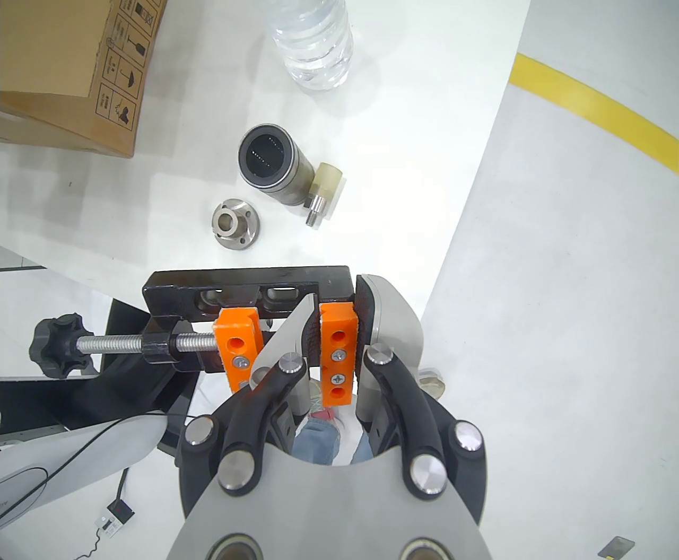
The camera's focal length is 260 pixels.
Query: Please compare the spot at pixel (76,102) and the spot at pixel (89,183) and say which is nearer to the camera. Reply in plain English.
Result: Closer: the spot at pixel (76,102)
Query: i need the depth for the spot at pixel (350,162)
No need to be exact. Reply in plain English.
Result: Around 27 cm.
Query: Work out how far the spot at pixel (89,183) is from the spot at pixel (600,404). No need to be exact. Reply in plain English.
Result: It comes to 137 cm.
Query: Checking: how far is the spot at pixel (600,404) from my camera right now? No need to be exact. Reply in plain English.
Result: I'd say 78 cm.
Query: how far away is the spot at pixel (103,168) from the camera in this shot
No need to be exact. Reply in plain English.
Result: 32 cm from the camera.
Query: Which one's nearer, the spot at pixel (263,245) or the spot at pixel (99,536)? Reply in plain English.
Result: The spot at pixel (263,245), by the look of it.
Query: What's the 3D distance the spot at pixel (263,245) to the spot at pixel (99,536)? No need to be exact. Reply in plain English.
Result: Roughly 172 cm.
